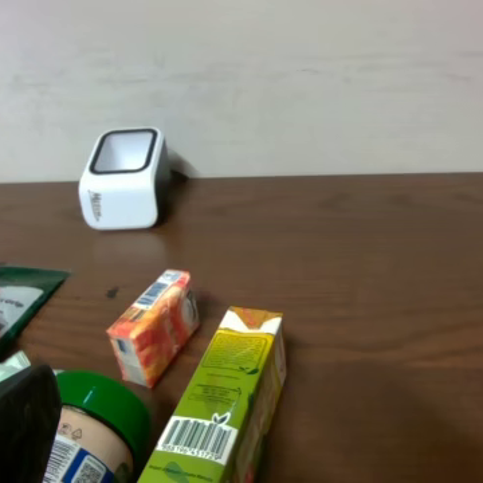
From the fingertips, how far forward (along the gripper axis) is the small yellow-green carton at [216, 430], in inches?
3.2 in ahead.

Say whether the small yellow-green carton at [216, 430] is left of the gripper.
Yes.

